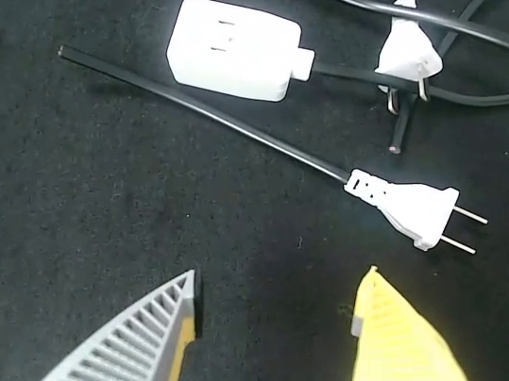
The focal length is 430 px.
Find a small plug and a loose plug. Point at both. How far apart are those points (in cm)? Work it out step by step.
Small plug: pixel (410, 57), depth ≈ 16.7 cm
Loose plug: pixel (406, 201), depth ≈ 16.1 cm
Difference across the image ≈ 5.6 cm
Depth difference = 16.7 − 16.1 = 0.6 cm
Distance = √(difference across the image² + depth difference²) = √(5.6² + 0.6²) = 5.6 cm
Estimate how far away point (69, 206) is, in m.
0.180
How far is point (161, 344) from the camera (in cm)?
9.6
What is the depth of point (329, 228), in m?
0.173
